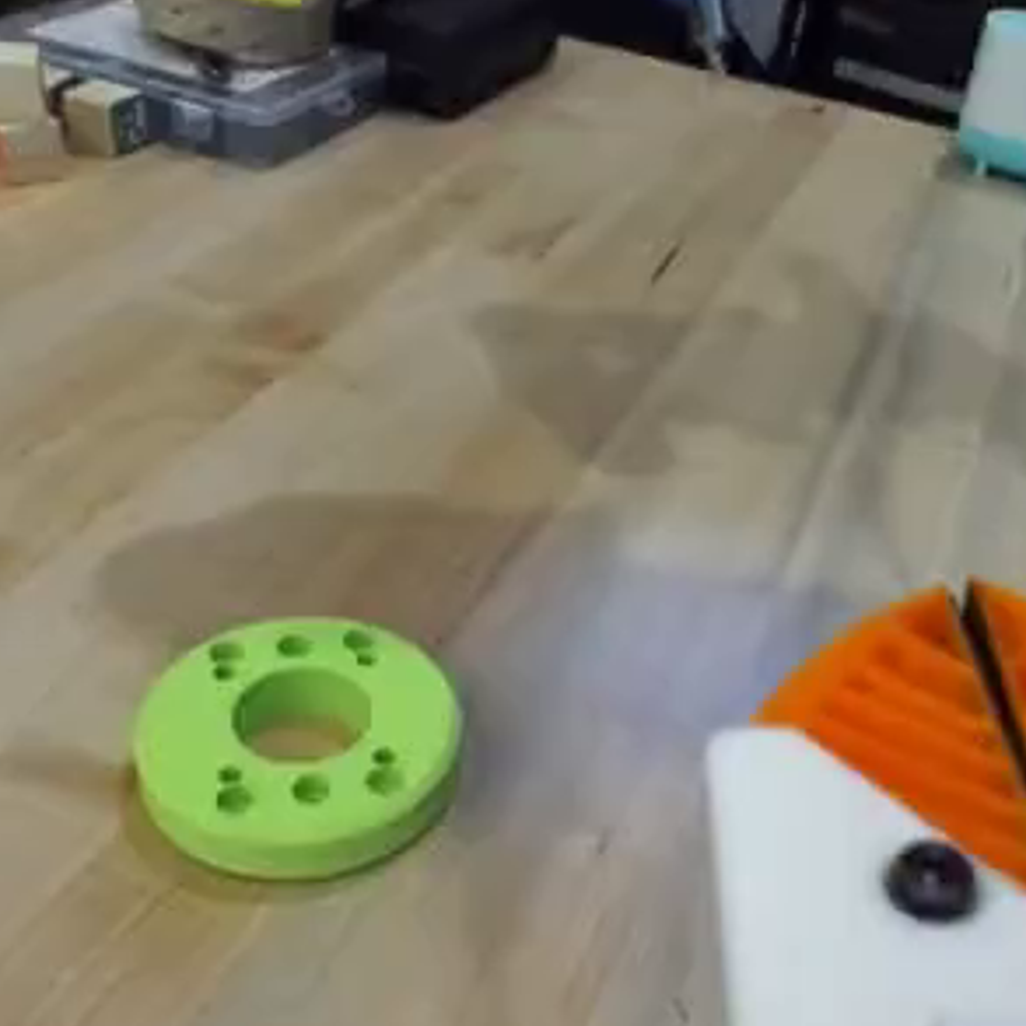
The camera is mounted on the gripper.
1. Before the grasp: does the round green disc seen at <288, 810> fit within a 3.6 cm grip aperture?
no
2. How far is the round green disc seen at <288, 810> from where the picture was taken? Measure in cm. Tell me briefly.
The camera is 33.0 cm from the round green disc seen at <288, 810>.
